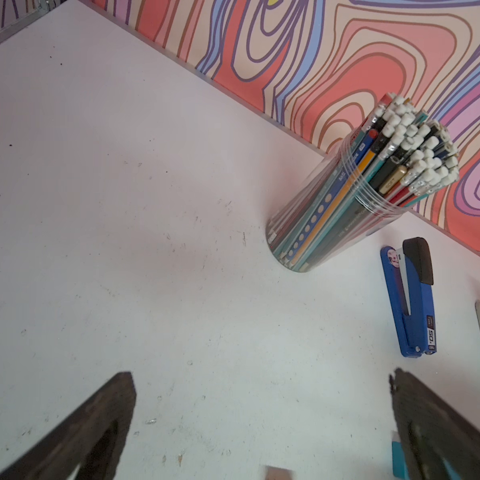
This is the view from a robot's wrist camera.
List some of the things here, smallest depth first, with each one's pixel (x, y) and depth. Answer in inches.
1. clear plastic pencil cup: [337, 207]; 9.4 in
2. blue stapler: [407, 269]; 14.8 in

